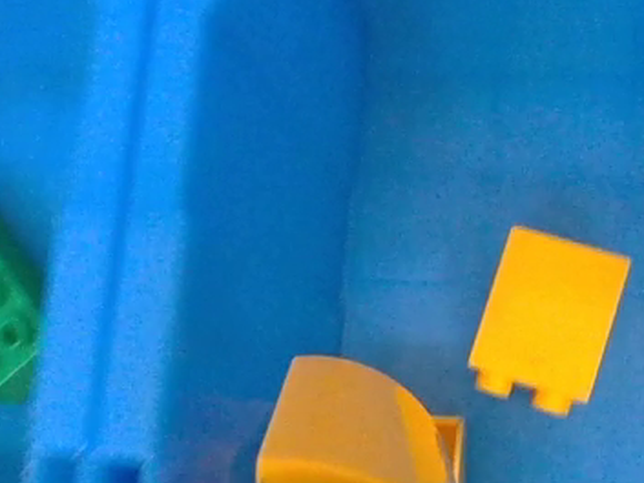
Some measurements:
How far away from the viewer does the bright blue plastic bin near [161, 117] sit? No need to be exact. Answer: approximately 12 centimetres
delta depth the spot at [484, 70] vs the spot at [207, 84]? No need to be exact. Answer: approximately 10 centimetres
Depth to the spot at [343, 438], please. No need to be exact. Answer: approximately 6 centimetres
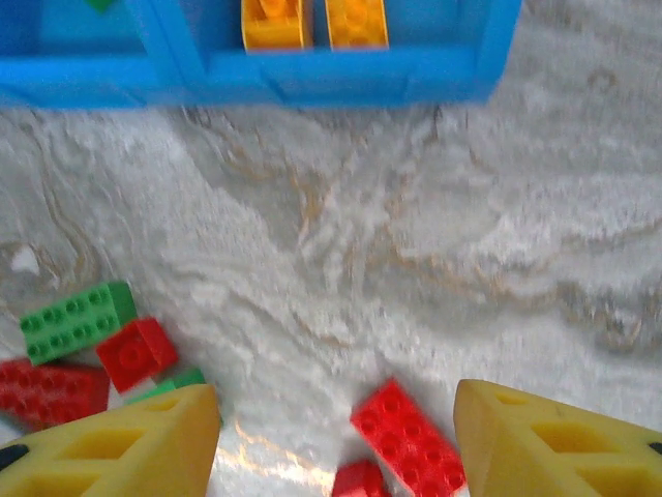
How far away from the viewer does the long red brick near [410, 436] sit? No need to be exact. Answer: approximately 21 centimetres
Depth to the spot at [636, 471], please. No need to be exact. Answer: approximately 6 centimetres
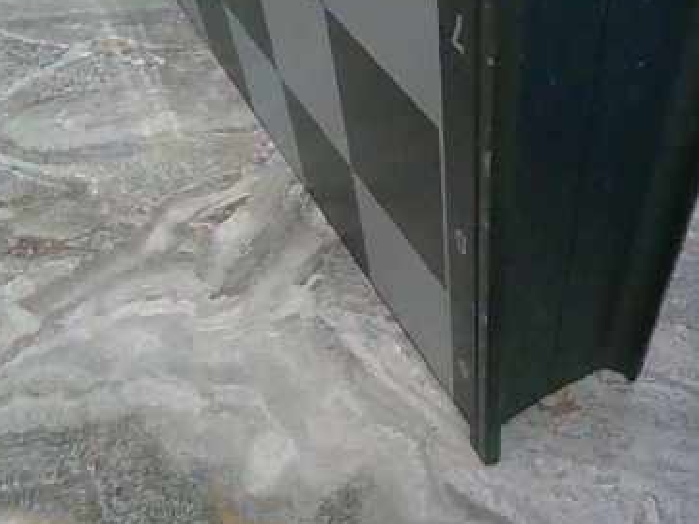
How far away from the viewer does the spot at [680, 390] sit? No need to be exact. Answer: approximately 17 centimetres
Depth to the spot at [97, 126], please. No need to be exact. Answer: approximately 25 centimetres
